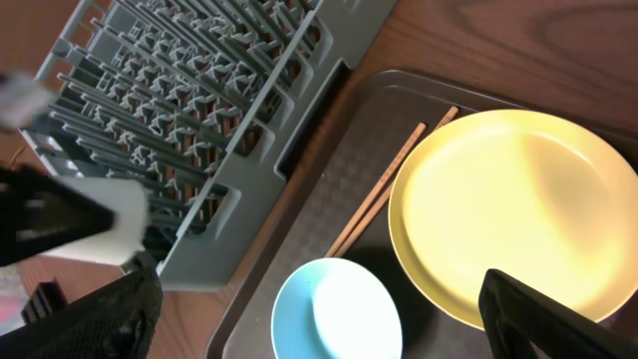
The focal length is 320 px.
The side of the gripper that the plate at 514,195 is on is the right.
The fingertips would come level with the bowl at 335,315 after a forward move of 161 millimeters.
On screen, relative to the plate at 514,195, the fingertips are lower.
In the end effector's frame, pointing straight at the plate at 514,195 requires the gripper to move down.
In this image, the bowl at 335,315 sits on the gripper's right.
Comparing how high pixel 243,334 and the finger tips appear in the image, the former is lower.
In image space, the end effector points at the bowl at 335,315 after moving down.
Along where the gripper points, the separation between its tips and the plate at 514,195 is 176 millimeters.
